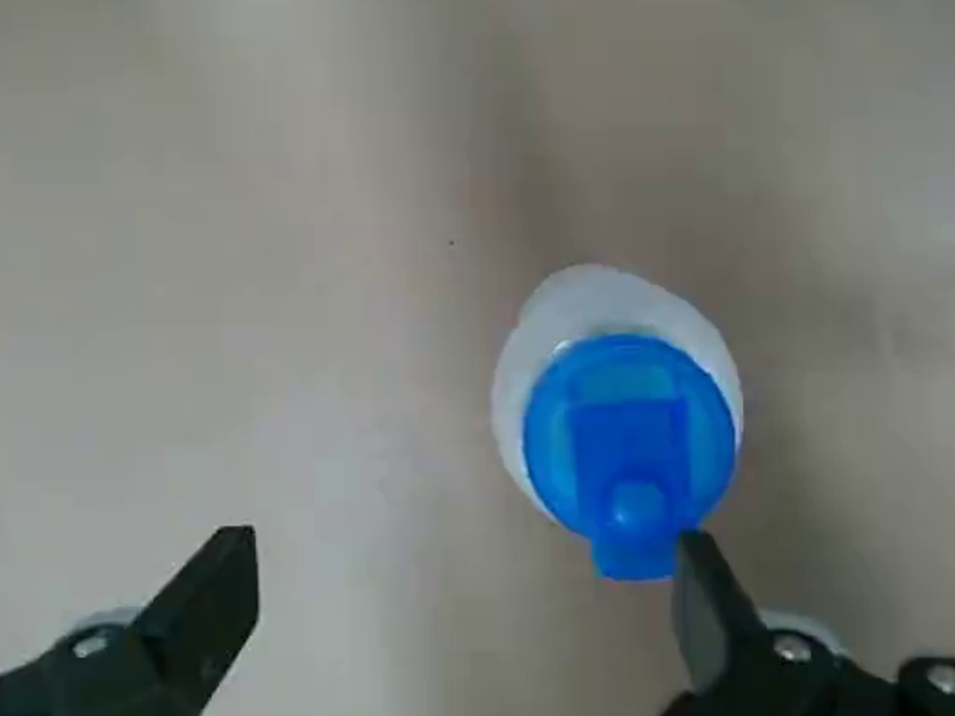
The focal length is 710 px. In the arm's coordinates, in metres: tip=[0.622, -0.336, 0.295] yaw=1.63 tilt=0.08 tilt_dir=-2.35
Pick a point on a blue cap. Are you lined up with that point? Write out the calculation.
Blue cap: at (629, 431)
Where the gripper would land: (501, 436)
Error right in the picture ≈ 0.040 m
Error up in the picture ≈ 0.013 m
Picture right, in the arm's axes = (cos(yaw), sin(yaw)) = (cos(1.63), sin(1.63)) = (-0.059, 0.998)
Picture up, in the arm's axes = (-sin(yaw), cos(yaw)) = (-0.998, -0.059)
Move = error right × picture right + error up × picture up = 0.040 × (-0.059, 0.998) + 0.013 × (-0.998, -0.059) = (-0.015, 0.039) m
New position = tip + move = (0.622, -0.336) + (-0.015, 0.039) = (0.607, -0.297) m
Distance to move = √((-0.015)² + 0.039²) = 0.042 m
Lined up (within 0.02 m)? 0.042 ≥ 0.02, so no
